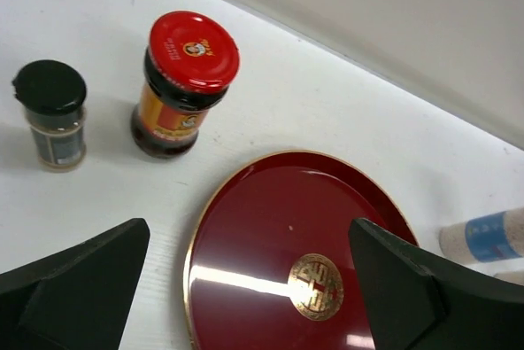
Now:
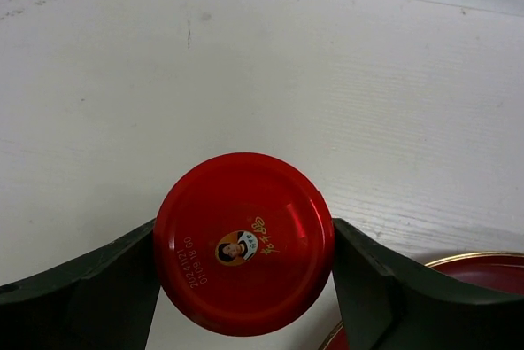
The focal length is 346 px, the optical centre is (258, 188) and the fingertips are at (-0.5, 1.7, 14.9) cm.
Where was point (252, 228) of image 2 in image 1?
[201, 43]
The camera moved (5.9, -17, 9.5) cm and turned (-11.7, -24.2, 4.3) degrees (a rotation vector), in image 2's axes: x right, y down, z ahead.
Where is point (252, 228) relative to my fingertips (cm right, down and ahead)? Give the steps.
Same point in image 1: (201, 43)
Lens distortion: small
Without the rotation = (201, 43) rotated by (11.7, 24.2, -4.3) degrees = (337, -53)
Disparity in y = -53 − 228 = -281 px
Pixels from centre = -53 − 188 = -241 px
Depth = (focal length × move down − pixels from centre × move ahead) / disparity = (346 × (-17) − (-241) × 9.5) / (-281) = (-5882 − (-2289.5)) / (-281) = -3592.5 / (-281) = 12.8 cm
Right of the camera = (x − centre x) × depth / focal length = (252 − 258) × 12.8 / 346 = -0.2 cm
Down from the camera = (y − centre y) × depth / focal length = (228 − 188) × 12.8 / 346 = 1.5 cm
Offset = (right, down, depth) − fingertips = (-0.2, 1.5, 12.8) − (-0.5, 1.7, 14.9) = (0.3, -0.2, -2.1) cm
Between the fingers? maybe
